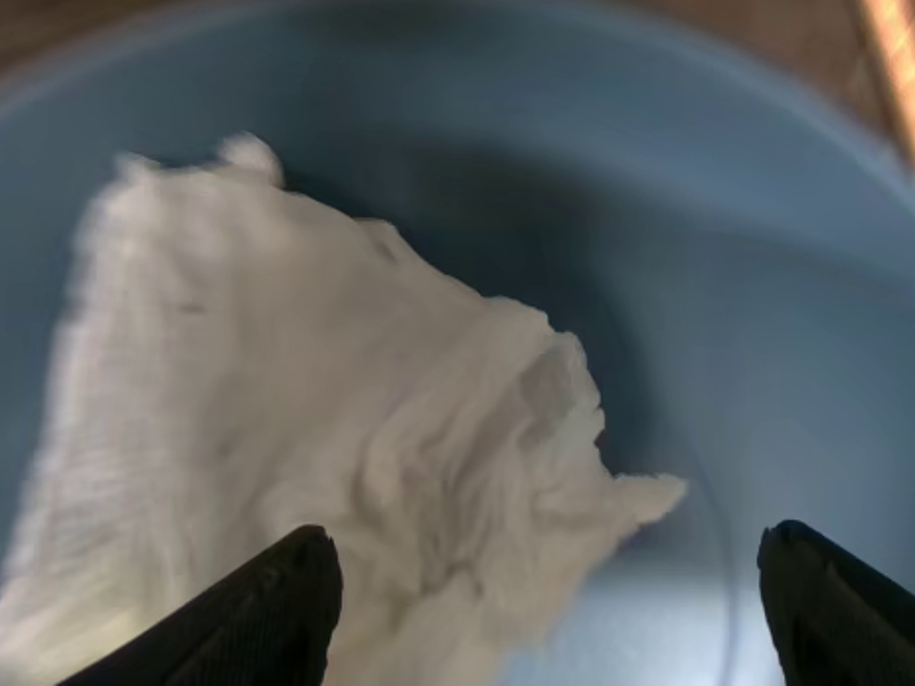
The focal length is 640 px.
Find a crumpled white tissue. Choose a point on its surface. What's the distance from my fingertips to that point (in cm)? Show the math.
Where the fingertips would meet: pixel (537, 558), depth ≈ 9.5 cm
Crumpled white tissue: pixel (305, 471), depth ≈ 10.7 cm
Forward = object depth − fingertip depth = 10.7 − 9.5 = 1.2 cm
Right of the fingertips ≈ -3.9 cm
Down from the fingertips ≈ -1.0 cm
Distance = √(forward² + right² + down²) = √(1.2² + (-3.9)² + (-1.0)²) = 4.2 cm
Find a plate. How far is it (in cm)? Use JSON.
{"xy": [797, 331], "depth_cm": 10.7}
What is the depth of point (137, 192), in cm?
10.2
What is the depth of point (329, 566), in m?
0.095
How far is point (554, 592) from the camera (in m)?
0.111
